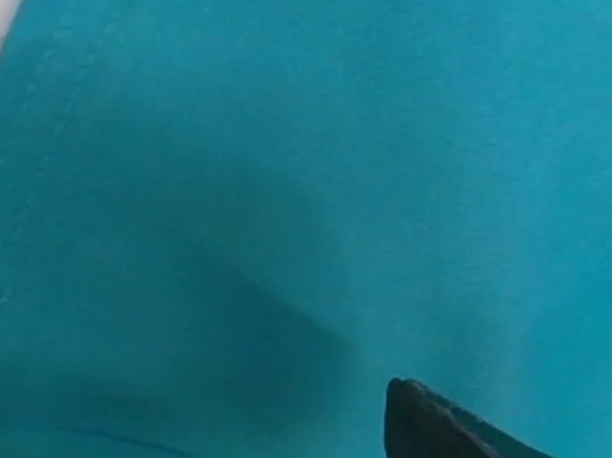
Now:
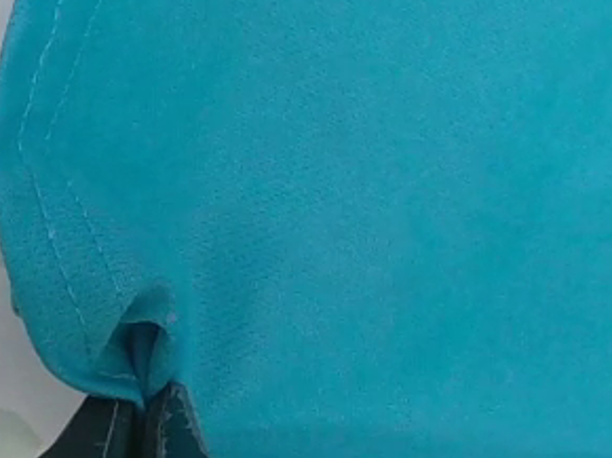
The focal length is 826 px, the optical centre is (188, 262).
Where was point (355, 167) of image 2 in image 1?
[496, 110]
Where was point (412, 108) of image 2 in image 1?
[571, 41]
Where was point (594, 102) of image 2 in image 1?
out of view
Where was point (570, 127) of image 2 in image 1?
out of view
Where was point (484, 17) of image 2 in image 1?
out of view
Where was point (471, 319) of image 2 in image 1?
out of view
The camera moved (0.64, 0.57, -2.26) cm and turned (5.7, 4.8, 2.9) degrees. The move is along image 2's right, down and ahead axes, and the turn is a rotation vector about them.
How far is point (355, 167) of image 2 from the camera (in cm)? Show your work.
Match in image 1: (496, 110)
Lens distortion: small
Corrected for the turn = (496, 110) rotated by (-5.7, -4.8, -2.9) degrees = (410, 184)
Shift in x = 410 - 355 = 55 px
Pixels from centre = 410 - 188 = 222 px
Depth = (focal length · move right - pixels from centre · move ahead) / shift = (826 · 0.64 - 222 · (-2.26)) / 55 = (528.64 - (-501.72)) / 55 = 1030.36 / 55 = 18.7 cm
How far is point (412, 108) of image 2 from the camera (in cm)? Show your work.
Match in image 1: (571, 41)
Lens distortion: small
Corrected for the turn = (571, 41) rotated by (-5.7, -4.8, -2.9) degrees = (474, 117)
Shift in x = 474 - 412 = 62 px
Pixels from centre = 474 - 188 = 286 px
Depth = (focal length · move right - pixels from centre · move ahead) / shift = (826 · 0.64 - 286 · (-2.26)) / 62 = (528.64 - (-646.36)) / 62 = 1175 / 62 = 19.0 cm
